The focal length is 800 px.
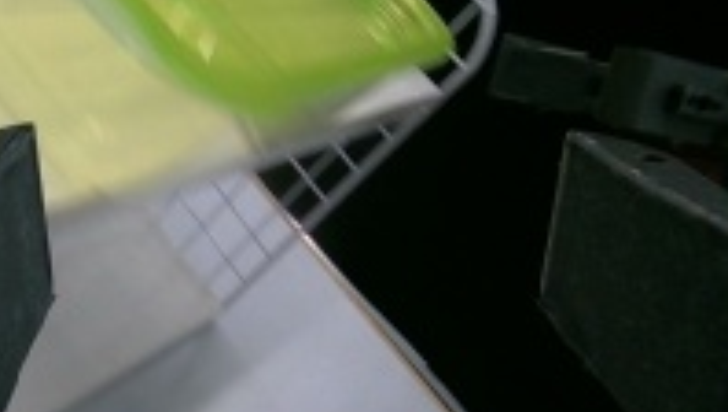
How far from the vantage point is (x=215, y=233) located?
1.770ft

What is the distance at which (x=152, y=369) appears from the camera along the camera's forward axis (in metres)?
0.421

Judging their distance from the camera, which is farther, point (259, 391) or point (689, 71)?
point (259, 391)

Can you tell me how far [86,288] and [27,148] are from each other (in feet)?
1.101

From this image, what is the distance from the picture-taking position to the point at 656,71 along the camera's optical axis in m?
0.252

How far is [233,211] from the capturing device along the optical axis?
1.868 feet

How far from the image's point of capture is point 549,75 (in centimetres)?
31.1

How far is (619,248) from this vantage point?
10.0 centimetres

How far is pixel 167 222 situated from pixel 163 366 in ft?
0.361

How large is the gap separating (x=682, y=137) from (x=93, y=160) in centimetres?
18.0

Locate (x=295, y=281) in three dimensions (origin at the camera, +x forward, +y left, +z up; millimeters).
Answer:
(573, 50, -54)

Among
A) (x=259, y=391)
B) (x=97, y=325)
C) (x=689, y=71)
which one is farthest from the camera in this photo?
(x=259, y=391)

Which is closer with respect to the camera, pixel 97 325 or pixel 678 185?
pixel 678 185

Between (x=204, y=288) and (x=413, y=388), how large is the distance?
0.629ft

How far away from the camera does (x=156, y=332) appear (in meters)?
0.427

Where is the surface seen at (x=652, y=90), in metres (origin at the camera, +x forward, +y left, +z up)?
(0.253, -0.085, 0.035)

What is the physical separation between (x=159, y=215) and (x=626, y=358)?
43.5cm

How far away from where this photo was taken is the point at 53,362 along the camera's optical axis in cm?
36.9

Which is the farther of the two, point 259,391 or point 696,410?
point 259,391

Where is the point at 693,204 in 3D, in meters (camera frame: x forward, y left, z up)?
(0.089, -0.034, 0.000)

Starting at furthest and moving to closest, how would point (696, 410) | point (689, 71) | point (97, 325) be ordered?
point (97, 325) → point (689, 71) → point (696, 410)

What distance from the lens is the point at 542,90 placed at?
311 millimetres
